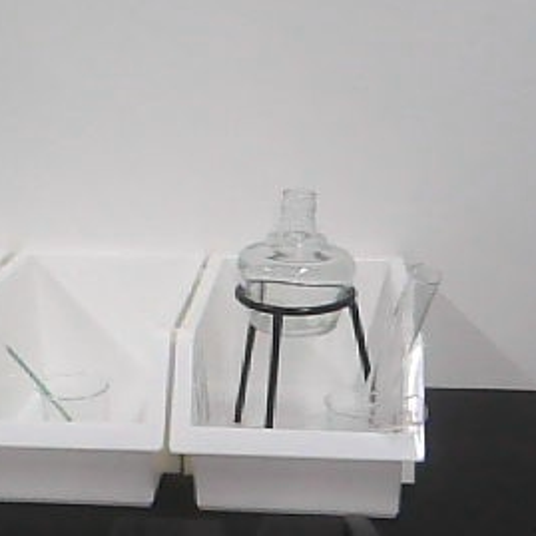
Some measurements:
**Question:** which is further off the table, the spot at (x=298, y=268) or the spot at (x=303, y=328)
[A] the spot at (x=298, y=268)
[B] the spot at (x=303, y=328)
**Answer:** [A] the spot at (x=298, y=268)

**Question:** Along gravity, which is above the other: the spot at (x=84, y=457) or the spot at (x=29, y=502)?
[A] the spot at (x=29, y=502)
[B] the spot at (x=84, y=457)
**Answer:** [B] the spot at (x=84, y=457)

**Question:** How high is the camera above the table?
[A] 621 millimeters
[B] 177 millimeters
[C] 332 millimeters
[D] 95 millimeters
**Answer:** [C] 332 millimeters

